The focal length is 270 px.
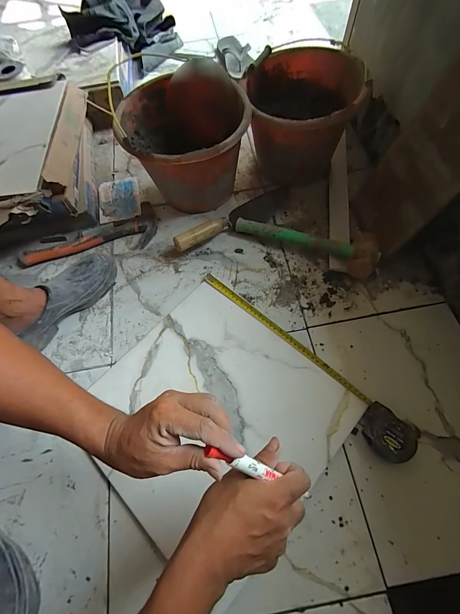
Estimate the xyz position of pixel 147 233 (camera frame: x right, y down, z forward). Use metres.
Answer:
(-0.198, -0.176, 0.652)

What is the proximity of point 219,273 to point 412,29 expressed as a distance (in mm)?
606

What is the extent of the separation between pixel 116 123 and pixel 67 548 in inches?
30.12

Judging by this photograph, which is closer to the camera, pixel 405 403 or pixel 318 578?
pixel 318 578

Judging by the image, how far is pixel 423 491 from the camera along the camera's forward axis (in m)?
0.44

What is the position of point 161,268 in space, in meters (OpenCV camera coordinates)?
(-0.161, -0.090, 0.641)

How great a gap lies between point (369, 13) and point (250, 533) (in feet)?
3.42

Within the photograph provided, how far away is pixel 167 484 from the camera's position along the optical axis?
0.45 metres

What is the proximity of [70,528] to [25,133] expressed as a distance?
2.739ft

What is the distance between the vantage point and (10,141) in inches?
25.03

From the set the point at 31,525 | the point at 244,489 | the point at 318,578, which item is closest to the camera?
the point at 244,489

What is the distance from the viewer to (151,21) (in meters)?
1.02

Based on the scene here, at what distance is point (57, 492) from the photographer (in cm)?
46.7

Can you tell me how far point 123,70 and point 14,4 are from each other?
1.28 metres

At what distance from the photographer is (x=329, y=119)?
52.5 centimetres

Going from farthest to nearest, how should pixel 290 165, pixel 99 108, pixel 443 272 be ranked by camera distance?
pixel 99 108 > pixel 290 165 > pixel 443 272

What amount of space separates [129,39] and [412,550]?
1.54m

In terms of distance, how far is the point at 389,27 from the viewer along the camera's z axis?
1.937ft

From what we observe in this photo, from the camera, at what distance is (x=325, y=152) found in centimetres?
63.3

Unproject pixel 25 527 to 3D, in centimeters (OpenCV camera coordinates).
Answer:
(-33.6, 36.2, 45.0)

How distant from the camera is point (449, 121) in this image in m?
0.43

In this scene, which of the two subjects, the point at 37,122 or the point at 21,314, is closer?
the point at 21,314

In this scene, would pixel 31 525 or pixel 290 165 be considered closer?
pixel 31 525
